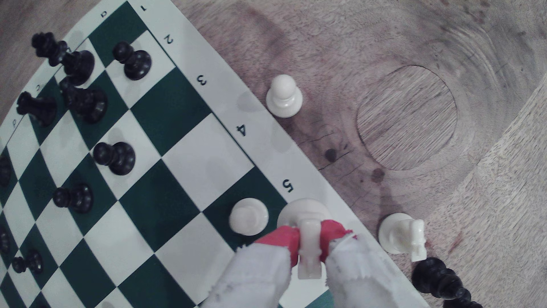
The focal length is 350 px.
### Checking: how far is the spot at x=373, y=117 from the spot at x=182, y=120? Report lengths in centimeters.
Approx. 10.3 cm

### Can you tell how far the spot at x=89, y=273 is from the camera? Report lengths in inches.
Approx. 6.9 in

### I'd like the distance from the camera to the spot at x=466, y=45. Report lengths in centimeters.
Approx. 18.7 cm

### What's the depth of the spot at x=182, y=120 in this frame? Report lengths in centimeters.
Approx. 18.4 cm

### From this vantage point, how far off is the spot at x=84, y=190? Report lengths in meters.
Approx. 0.174 m

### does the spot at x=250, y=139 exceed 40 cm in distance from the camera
No

